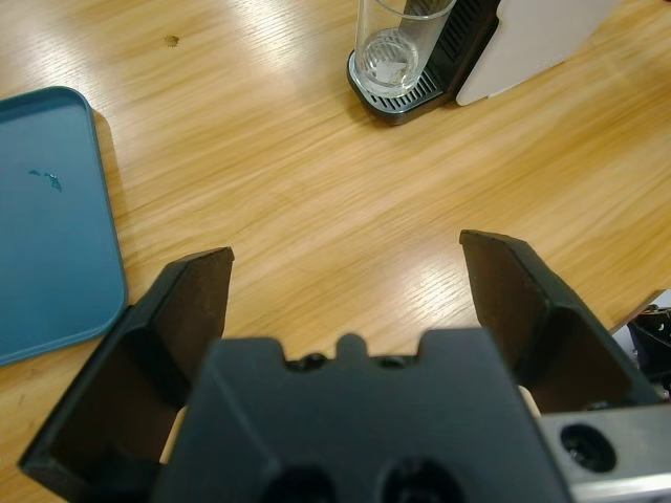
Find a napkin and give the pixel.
The camera can't see the napkin from here.

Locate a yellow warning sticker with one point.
I can't tell, because I don't see any yellow warning sticker.

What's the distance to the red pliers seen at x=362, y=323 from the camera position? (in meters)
The camera can't see the red pliers from here.

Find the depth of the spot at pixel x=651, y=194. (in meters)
0.340 m

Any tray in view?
yes

